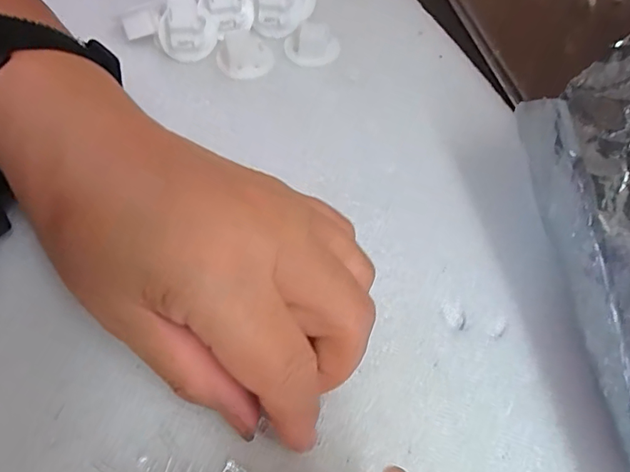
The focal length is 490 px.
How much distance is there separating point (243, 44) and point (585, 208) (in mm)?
195

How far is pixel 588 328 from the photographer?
7.29 inches

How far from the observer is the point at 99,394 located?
177 millimetres

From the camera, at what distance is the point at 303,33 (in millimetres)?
284

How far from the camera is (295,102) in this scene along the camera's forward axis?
0.898 ft

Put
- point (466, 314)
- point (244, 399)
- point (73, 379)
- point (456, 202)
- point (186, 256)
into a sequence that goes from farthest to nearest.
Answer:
1. point (456, 202)
2. point (466, 314)
3. point (73, 379)
4. point (244, 399)
5. point (186, 256)

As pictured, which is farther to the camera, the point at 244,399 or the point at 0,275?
the point at 0,275

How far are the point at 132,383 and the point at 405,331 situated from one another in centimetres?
10.9

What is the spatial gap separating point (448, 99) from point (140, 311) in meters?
0.202

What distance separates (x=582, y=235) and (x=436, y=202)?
6.7 centimetres

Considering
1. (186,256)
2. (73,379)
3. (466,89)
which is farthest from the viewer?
(466,89)

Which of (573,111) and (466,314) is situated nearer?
(573,111)

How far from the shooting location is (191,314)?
13.4cm

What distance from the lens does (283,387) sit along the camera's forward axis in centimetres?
14.0

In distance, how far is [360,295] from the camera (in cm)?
15.4

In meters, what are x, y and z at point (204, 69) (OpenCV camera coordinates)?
(-0.064, -0.096, 0.276)

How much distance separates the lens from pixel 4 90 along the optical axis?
16.0 cm

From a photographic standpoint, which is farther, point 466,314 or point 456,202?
point 456,202

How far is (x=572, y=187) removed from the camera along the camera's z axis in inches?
7.33

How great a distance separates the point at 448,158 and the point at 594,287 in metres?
0.092

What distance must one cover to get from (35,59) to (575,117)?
7.72 inches

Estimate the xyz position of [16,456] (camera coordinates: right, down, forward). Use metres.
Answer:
(-0.101, 0.075, 0.162)

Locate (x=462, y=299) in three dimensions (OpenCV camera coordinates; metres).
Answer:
(0.062, 0.027, 0.211)
